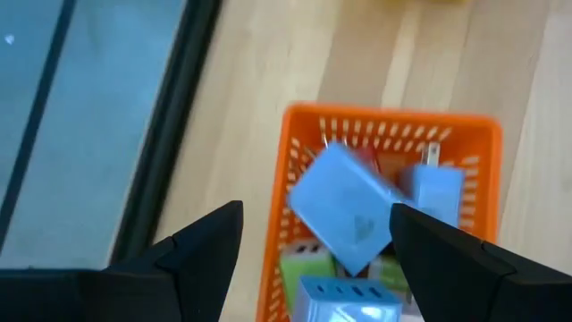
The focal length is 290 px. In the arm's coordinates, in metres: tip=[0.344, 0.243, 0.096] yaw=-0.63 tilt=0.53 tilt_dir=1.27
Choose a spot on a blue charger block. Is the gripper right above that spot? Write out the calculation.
Blue charger block: at (338, 300)
Where the gripper would land: (323, 212)
Gap right in the picture: about 0.008 m
Gap up in the picture: about -0.038 m
Picture right, in the arm's axes = (cos(yaw), sin(yaw)) = (cos(-0.63), sin(-0.63)) = (0.808, -0.589)
Picture up, in the arm's axes = (-sin(yaw), cos(yaw)) = (0.589, 0.808)
Move = gap right * picture right + gap up * picture up = 0.008 * (0.808, -0.589) + (-0.038) * (0.589, 0.808) = (-0.016, -0.035) m
Target = tip + move = (0.344, 0.243) + (-0.016, -0.035) = (0.328, 0.208) m
Length of the move = sqrt((-0.016)^2 + (-0.035)^2) = 0.038 m
Lined up (within 0.02 m)? 0.038 >= 0.02, so no
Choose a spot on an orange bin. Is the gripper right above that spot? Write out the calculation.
Orange bin: at (396, 132)
Where the gripper would land: (323, 212)
Gap right in the picture: about 0.043 m
Gap up in the picture: about 0.046 m
Picture right, in the arm's axes = (cos(yaw), sin(yaw)) = (cos(-0.63), sin(-0.63)) = (0.808, -0.589)
Picture up, in the arm's axes = (-sin(yaw), cos(yaw)) = (0.589, 0.808)
Move = gap right * picture right + gap up * picture up = 0.043 * (0.808, -0.589) + 0.046 * (0.589, 0.808) = (0.062, 0.012) m
Target = tip + move = (0.344, 0.243) + (0.062, 0.012) = (0.406, 0.255) m
Length of the move = sqrt(0.062^2 + 0.012^2) = 0.063 m
Lined up (within 0.02 m)? 0.063 >= 0.02, so no
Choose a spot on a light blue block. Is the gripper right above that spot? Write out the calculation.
Light blue block: at (430, 183)
Where the gripper would land: (323, 212)
Gap right in the picture: about 0.057 m
Gap up in the picture: about 0.015 m
Picture right, in the arm's axes = (cos(yaw), sin(yaw)) = (cos(-0.63), sin(-0.63)) = (0.808, -0.589)
Picture up, in the arm's axes = (-sin(yaw), cos(yaw)) = (0.589, 0.808)
Move = gap right * picture right + gap up * picture up = 0.057 * (0.808, -0.589) + 0.015 * (0.589, 0.808) = (0.055, -0.021) m
Target = tip + move = (0.344, 0.243) + (0.055, -0.021) = (0.399, 0.222) m
Length of the move = sqrt(0.055^2 + (-0.021)^2) = 0.059 m
Lined up (within 0.02 m)? 0.059 >= 0.02, so no
